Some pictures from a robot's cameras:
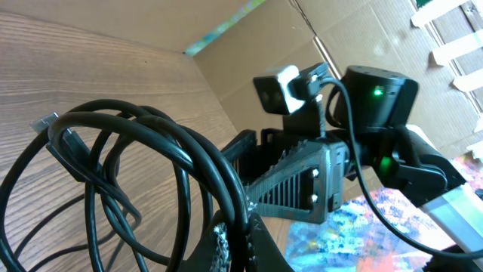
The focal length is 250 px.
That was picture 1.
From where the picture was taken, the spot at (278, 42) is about 91 centimetres away.
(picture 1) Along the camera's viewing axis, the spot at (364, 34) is 83 centimetres out.
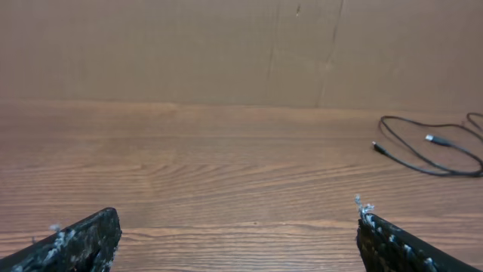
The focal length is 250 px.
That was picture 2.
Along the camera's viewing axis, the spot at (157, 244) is 27 centimetres out.
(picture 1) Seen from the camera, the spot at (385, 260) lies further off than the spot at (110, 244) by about 60 centimetres.
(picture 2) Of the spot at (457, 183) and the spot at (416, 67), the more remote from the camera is the spot at (416, 67).
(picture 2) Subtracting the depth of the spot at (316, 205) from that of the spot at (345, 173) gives 7 centimetres.
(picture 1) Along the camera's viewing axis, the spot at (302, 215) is 19 centimetres out.
